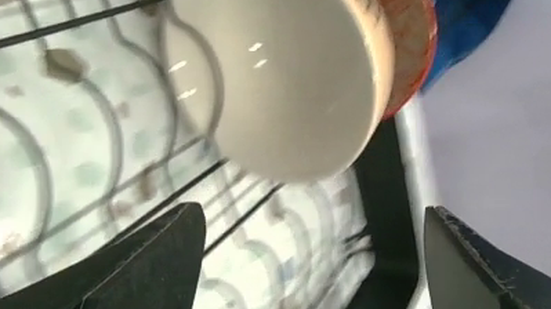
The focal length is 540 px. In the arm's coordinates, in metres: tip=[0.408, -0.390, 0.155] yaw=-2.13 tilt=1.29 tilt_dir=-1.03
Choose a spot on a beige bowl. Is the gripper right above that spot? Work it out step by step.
Beige bowl: at (276, 40)
Spot straight below the gripper: (35, 218)
Offset right in the picture ≈ 0.053 m
Offset up in the picture ≈ 0.077 m
Picture right, in the arm's axes = (cos(yaw), sin(yaw)) = (cos(-2.13), sin(-2.13)) = (-0.531, -0.848)
Picture up, in the arm's axes = (-sin(yaw), cos(yaw)) = (0.848, -0.531)
Move = offset right × picture right + offset up × picture up = 0.053 × (-0.531, -0.848) + 0.077 × (0.848, -0.531) = (0.037, -0.086) m
Target = tip + move = (0.408, -0.390) + (0.037, -0.086) = (0.445, -0.476) m
Distance to move = √(0.037² + (-0.086)²) = 0.094 m
Lined up (within 0.02 m)? 0.094 ≥ 0.02, so no
